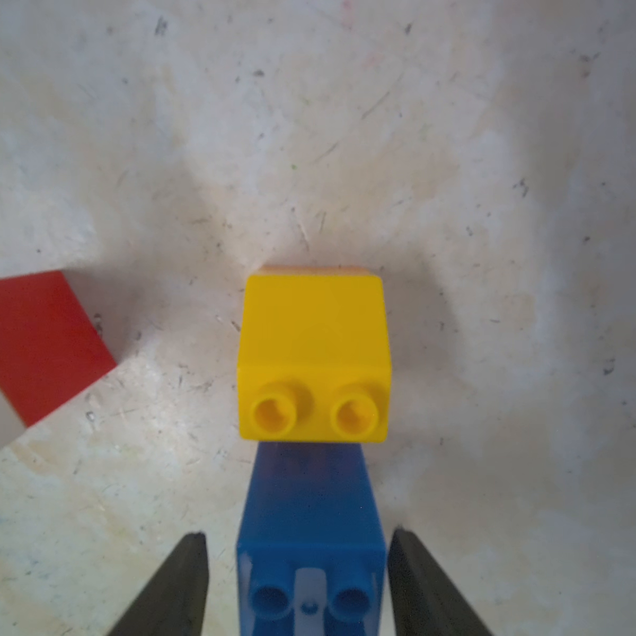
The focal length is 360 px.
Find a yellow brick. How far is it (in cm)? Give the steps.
Location: (314, 352)
Edge pixels: (238, 355), (389, 355)
Apparent size = 389 - 238 = 151 px
Real size ~ 3.1 cm
Distance = focal length * real size / apparent size = 360 * 3.1 / 151 = 7.4 cm
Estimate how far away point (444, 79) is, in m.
0.091
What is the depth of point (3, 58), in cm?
9.2
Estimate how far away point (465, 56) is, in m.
0.090
